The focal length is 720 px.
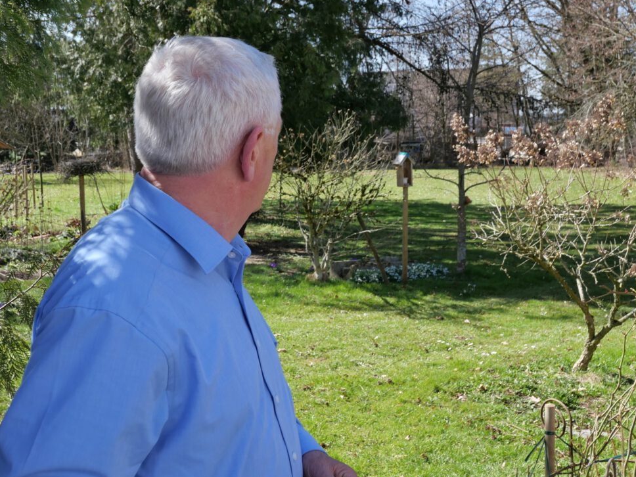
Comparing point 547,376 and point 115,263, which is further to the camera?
point 547,376

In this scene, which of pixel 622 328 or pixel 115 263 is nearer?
pixel 115 263

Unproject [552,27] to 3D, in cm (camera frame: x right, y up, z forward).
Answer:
(594, 534, 1804)

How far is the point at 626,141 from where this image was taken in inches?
515

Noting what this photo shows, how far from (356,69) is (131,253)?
12.3 meters

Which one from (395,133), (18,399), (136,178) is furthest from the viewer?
(395,133)

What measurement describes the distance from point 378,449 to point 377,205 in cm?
1543

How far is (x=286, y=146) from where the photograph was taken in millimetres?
11158

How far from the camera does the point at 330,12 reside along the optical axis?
39.6ft

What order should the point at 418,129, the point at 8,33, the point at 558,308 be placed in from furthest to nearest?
the point at 418,129 → the point at 558,308 → the point at 8,33

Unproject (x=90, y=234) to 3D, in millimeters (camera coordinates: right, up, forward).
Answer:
(-416, 8, 1306)

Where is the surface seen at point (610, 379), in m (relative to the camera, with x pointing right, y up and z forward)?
(2.44, -1.17, 6.07)

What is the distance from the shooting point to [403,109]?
1447 centimetres

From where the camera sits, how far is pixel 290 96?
1191 cm

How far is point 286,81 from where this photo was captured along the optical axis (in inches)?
469

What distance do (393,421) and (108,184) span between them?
17065 millimetres

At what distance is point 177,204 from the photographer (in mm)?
1287

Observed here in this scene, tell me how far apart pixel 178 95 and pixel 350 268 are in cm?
984

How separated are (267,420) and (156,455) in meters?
0.26

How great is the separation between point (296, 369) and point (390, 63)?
9.56m

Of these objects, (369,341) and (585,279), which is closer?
(369,341)

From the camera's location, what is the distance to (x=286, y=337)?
7.97 meters

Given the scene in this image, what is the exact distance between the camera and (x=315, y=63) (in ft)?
38.2
